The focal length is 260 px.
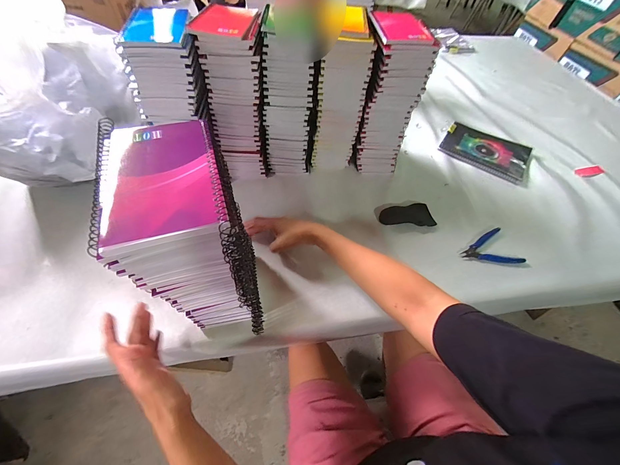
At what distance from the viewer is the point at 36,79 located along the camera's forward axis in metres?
0.361

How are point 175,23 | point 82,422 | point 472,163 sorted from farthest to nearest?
point 82,422 → point 472,163 → point 175,23

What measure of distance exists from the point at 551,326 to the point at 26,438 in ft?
6.593

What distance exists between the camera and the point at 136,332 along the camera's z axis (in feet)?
1.088

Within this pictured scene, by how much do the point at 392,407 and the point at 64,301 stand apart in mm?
618

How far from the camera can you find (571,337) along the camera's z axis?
1.187 m

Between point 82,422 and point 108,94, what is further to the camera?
point 82,422

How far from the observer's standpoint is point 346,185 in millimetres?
619

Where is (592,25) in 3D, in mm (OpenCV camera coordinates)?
(1224, -898, 1133)

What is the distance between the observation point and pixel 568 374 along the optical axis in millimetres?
181

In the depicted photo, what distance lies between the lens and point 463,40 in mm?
1089

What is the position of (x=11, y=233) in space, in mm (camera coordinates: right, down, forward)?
(-542, 2, 475)

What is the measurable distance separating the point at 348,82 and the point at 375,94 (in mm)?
53

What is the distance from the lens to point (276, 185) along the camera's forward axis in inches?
23.27

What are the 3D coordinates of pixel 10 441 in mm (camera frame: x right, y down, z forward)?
(-975, 679, 851)

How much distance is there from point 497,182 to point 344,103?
42.9 cm

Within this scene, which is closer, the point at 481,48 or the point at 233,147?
the point at 233,147

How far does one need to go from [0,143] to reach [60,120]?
8.7 cm

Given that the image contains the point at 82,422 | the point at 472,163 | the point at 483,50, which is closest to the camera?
the point at 472,163

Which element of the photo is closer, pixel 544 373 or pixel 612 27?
pixel 544 373

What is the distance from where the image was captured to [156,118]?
438mm

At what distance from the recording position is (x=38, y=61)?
35.9 cm

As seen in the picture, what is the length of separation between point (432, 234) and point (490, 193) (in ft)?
0.681
